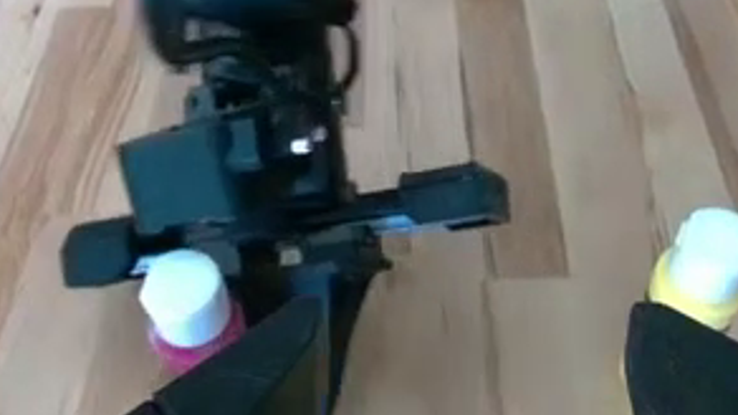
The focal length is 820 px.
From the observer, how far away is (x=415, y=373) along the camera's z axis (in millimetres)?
356

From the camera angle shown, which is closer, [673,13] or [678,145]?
[678,145]

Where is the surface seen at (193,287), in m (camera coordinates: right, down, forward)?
(-0.058, 0.026, 0.274)

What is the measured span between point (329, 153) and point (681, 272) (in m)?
0.139

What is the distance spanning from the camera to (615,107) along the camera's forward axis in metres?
0.452

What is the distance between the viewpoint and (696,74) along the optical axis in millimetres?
465

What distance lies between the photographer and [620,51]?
1.578 ft

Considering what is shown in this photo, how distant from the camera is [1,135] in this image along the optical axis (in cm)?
46.3

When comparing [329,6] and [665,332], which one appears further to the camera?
[329,6]

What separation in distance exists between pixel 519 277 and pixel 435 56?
162 millimetres

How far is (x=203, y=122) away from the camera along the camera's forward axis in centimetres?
27.1

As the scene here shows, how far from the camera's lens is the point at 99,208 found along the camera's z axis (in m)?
0.426

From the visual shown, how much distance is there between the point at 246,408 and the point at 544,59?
0.434 metres

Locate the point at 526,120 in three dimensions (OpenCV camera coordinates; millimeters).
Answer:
(88, -48, 450)

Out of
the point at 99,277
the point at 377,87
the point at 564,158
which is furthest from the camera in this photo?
the point at 377,87

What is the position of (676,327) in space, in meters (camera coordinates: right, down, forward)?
(0.036, 0.014, 0.093)

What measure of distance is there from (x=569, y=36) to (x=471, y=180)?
0.238 meters

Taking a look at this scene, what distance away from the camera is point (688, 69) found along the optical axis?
0.468m

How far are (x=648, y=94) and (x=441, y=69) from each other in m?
0.119

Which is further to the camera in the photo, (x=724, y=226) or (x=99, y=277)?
(x=99, y=277)

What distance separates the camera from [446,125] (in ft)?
1.477

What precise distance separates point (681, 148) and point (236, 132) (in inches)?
10.39

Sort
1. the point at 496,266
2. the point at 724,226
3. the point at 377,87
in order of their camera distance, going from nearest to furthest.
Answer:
1. the point at 724,226
2. the point at 496,266
3. the point at 377,87
